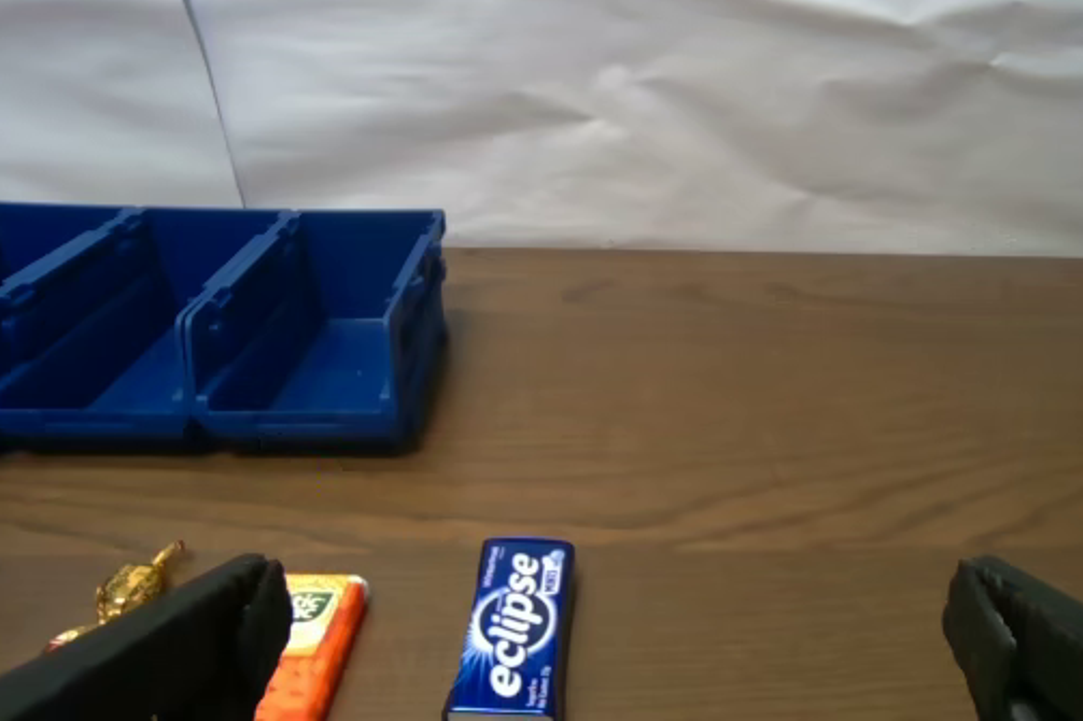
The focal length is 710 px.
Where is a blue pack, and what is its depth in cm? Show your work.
Pixel: (509, 685)
Opposite edges: (467, 626), (568, 636)
Apparent span = √((568 - 467)² + (636 - 626)²) = 101 px
Physical span ≈ 3.7 cm
Depth = focal length × physical span / apparent span = 710 × 3.7 / 101 = 26.0 cm
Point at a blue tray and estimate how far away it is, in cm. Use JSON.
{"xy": [317, 332], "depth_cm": 47.4}
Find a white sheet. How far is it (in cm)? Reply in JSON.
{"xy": [771, 97], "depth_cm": 56.2}
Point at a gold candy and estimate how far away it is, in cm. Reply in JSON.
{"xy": [136, 584], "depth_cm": 28.5}
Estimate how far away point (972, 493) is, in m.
0.365
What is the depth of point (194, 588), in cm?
7.9
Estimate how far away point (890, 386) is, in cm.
45.1
